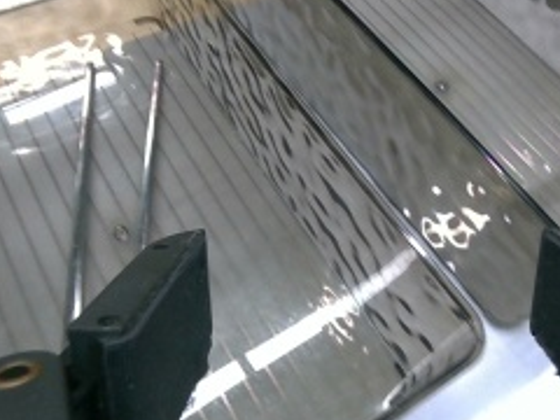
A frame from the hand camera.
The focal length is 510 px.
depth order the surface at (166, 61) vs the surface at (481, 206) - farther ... the surface at (166, 61)
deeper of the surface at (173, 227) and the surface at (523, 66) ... the surface at (523, 66)
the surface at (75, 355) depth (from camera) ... 0.069m
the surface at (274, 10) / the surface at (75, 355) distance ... 0.233m
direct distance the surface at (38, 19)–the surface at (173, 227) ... 0.140m
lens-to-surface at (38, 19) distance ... 0.285m
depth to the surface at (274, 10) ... 0.267m
